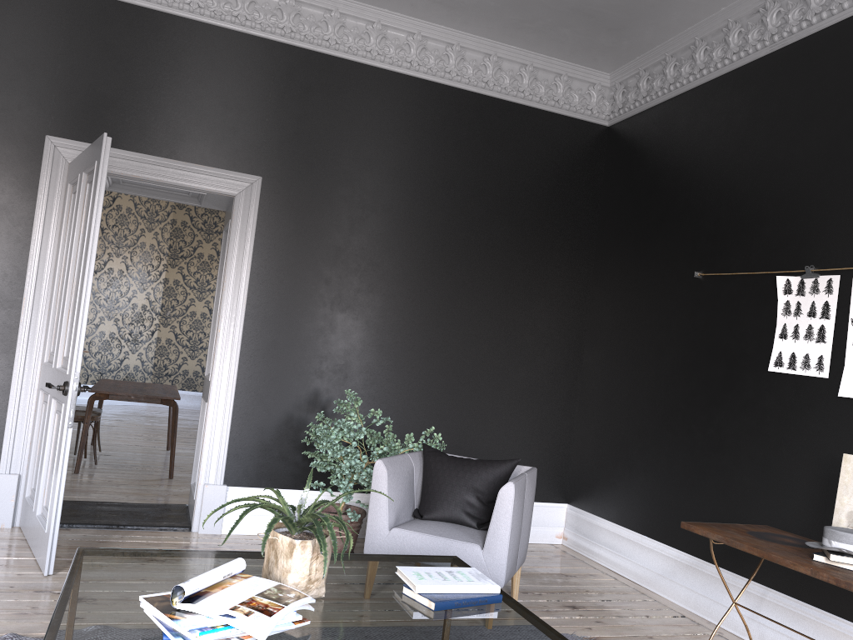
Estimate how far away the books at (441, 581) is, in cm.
257.1
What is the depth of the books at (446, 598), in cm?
250.7
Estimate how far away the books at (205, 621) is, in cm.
197.9
